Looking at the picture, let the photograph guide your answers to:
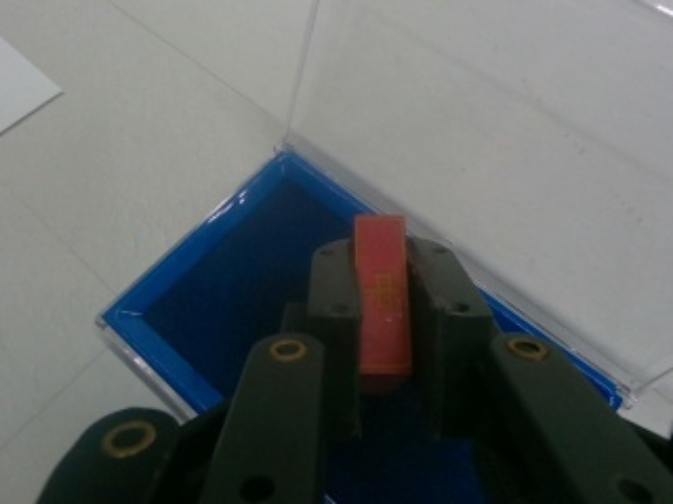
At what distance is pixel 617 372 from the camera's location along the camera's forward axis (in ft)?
0.49

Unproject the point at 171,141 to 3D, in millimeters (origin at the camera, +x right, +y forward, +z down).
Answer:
(-67, 185, -45)

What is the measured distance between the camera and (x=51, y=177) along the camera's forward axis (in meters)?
0.18

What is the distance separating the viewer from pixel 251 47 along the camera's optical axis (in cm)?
20.6

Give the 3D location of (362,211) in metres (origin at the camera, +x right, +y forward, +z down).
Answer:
(0.009, 0.152, -0.014)

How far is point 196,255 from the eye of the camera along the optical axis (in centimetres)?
14.6

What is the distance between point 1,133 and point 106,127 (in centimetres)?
4.2

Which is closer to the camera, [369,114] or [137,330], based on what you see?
[137,330]

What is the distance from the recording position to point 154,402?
144 mm

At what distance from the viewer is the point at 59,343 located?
15.1 cm

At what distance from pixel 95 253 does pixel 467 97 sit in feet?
0.53

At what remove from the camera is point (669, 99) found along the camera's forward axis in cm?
19.4

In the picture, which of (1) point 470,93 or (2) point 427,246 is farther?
(1) point 470,93

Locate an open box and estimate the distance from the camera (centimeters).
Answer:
(209, 284), 14.3 centimeters

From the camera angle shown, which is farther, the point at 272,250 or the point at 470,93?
the point at 470,93

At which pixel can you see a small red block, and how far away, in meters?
[383, 305], 0.092 meters

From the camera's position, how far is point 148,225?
169 mm

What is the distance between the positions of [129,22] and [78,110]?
54mm

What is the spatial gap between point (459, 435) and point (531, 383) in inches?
0.82
